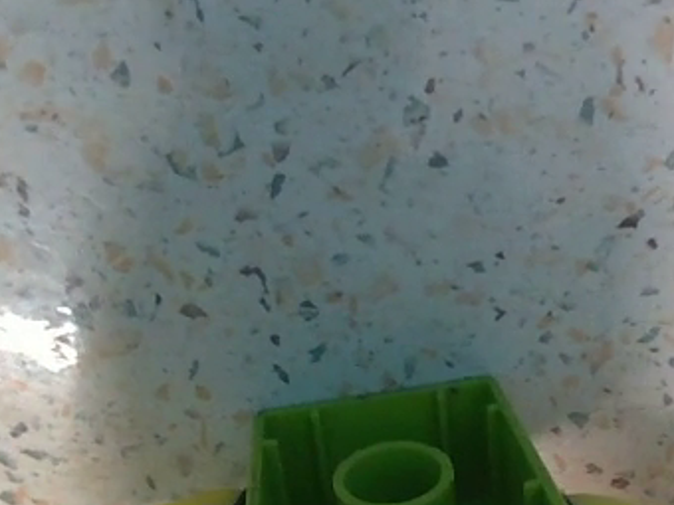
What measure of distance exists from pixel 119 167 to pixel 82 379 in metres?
0.03

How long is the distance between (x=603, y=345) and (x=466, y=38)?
4.4cm

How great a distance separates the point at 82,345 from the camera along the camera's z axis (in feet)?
0.31

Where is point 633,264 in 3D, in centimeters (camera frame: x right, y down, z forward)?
(3.8, 0.2, 9.6)

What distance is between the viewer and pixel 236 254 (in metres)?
0.09

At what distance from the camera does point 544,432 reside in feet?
0.34

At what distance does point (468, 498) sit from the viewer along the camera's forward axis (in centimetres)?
9.5

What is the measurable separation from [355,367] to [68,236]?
0.04m

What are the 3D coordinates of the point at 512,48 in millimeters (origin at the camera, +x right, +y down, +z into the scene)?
(20, -24, 88)

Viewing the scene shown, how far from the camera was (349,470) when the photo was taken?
88mm

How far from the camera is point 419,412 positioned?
95 mm

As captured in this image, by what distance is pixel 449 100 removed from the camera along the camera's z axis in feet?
0.29

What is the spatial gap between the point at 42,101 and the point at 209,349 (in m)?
0.03

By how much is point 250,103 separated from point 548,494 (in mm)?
53

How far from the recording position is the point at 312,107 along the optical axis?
8.8 cm

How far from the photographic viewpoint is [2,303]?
93 millimetres

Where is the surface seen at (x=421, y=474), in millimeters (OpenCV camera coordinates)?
(10, 26, 89)
